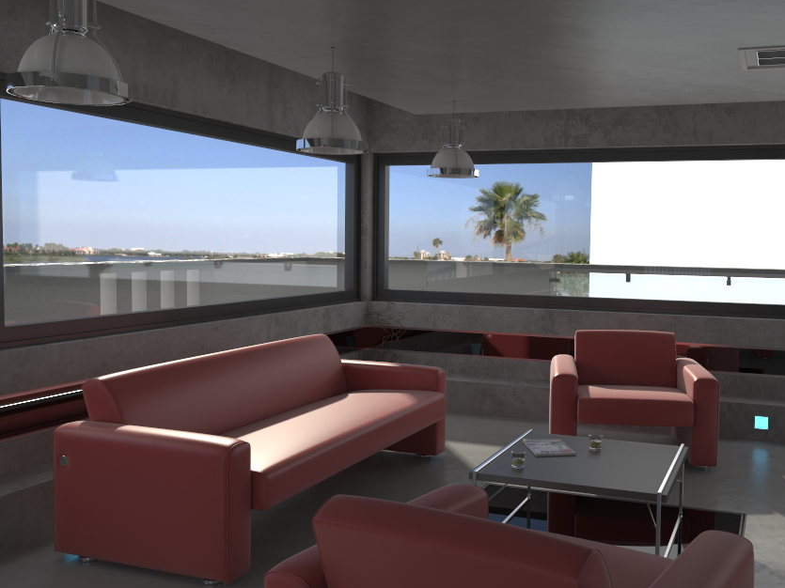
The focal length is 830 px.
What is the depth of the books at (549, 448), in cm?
476.1
